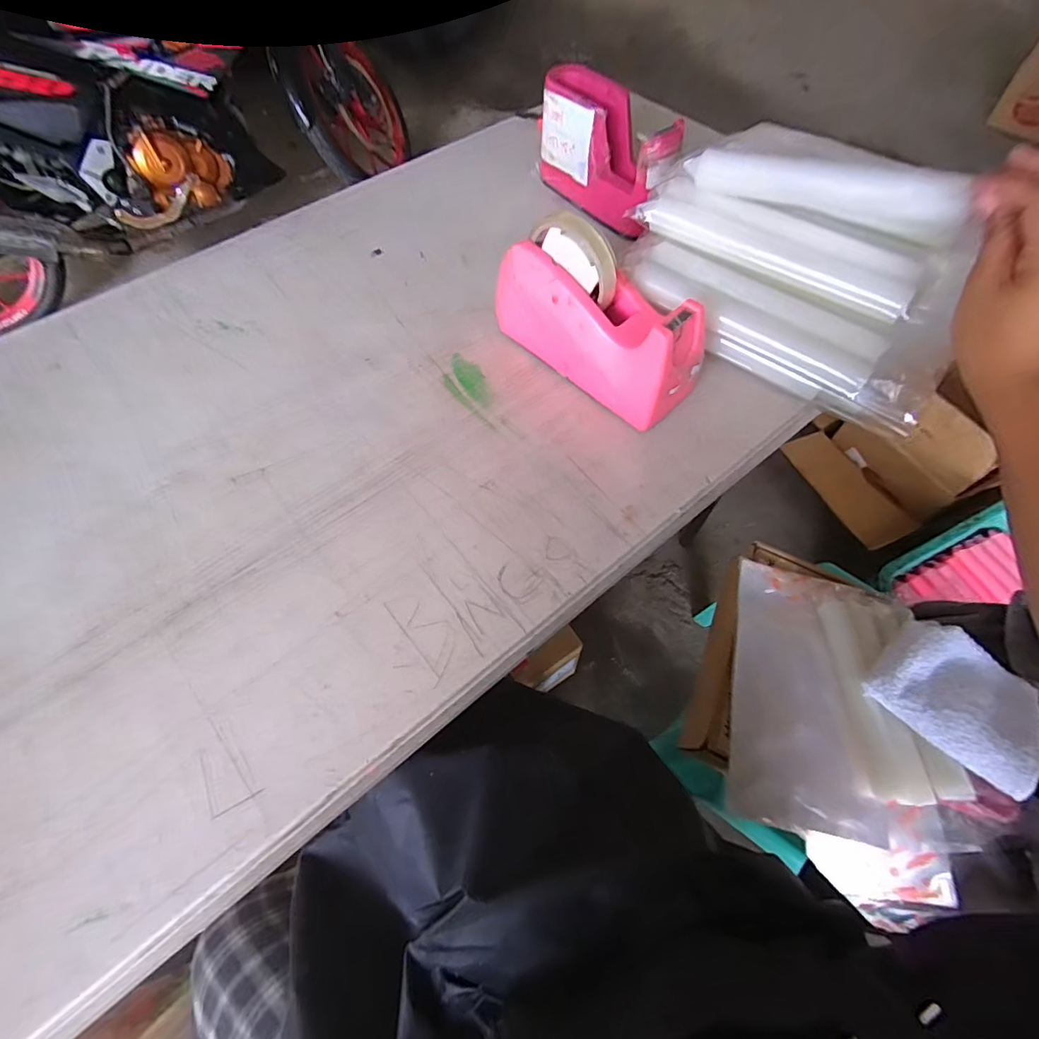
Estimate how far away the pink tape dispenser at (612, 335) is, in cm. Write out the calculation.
Edges: (508, 250), (693, 387)
True size ≈ 19.6 cm
Size in pixels = √((693 − 508)² + (387 − 250)²) = 230 px
Focal length ≈ 500 px
Depth = focal length × true size / size in pixels = 500 × 19.6 / 230 = 42.6 cm
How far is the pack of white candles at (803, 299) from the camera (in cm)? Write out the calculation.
Edges: (634, 217), (958, 304)
True size ≈ 26.5 cm
Size in pixels = √((958 − 634)² + (304 − 217)²) = 335 px
Depth = focal length × true size / size in pixels = 500 × 26.5 / 335 = 39.6 cm
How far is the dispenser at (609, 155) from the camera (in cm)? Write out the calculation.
Edges: (543, 84), (680, 153)
True size ≈ 16.7 cm
Size in pixels = √((680 − 543)² + (153 − 84)²) = 153 px
Depth = focal length × true size / size in pixels = 500 × 16.7 / 153 = 54.6 cm
